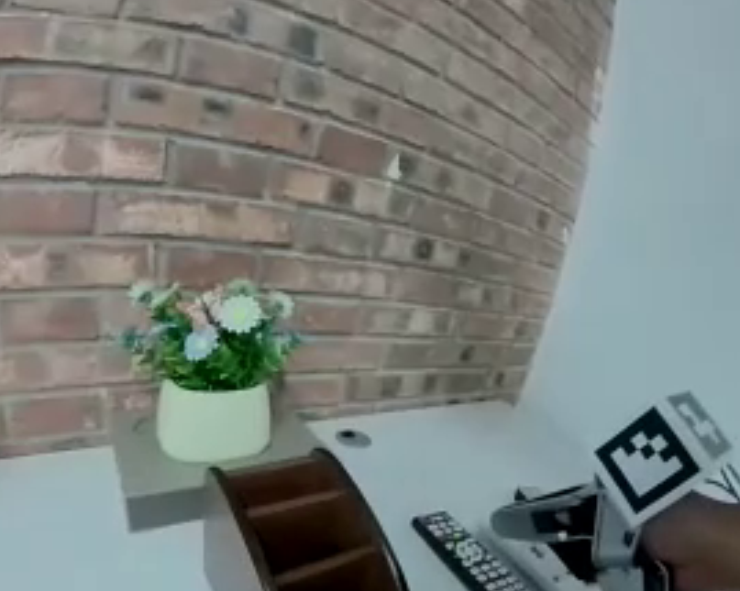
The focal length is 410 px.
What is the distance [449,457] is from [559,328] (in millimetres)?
508

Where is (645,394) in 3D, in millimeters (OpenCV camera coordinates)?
(589, 175, 795)

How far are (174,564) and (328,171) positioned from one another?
50.4 centimetres

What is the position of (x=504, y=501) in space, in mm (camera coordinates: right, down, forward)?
(195, 274, 515)

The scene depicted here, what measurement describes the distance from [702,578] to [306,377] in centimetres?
53.8

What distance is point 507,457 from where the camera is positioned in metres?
0.654

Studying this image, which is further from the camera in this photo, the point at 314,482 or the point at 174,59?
the point at 174,59

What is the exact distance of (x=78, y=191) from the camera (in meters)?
0.399

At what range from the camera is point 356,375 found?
0.678 metres

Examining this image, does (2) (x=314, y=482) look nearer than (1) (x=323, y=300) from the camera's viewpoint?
Yes

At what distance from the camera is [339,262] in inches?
24.20

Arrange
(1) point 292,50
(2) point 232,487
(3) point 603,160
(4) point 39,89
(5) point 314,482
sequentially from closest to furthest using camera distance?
1. (2) point 232,487
2. (5) point 314,482
3. (4) point 39,89
4. (1) point 292,50
5. (3) point 603,160

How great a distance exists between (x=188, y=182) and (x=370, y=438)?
440 millimetres

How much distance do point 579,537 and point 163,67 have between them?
60.0 centimetres

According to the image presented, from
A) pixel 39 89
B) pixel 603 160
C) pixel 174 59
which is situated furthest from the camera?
pixel 603 160

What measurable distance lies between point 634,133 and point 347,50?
2.208 feet

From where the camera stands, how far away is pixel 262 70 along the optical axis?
495 mm

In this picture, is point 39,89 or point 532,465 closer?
point 39,89

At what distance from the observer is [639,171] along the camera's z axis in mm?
859

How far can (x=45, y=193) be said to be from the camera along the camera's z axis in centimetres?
37.8

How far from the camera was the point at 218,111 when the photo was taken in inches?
18.68

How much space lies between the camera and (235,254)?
1.703ft

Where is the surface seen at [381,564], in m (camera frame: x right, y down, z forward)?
(0.011, 0.185, 0.247)
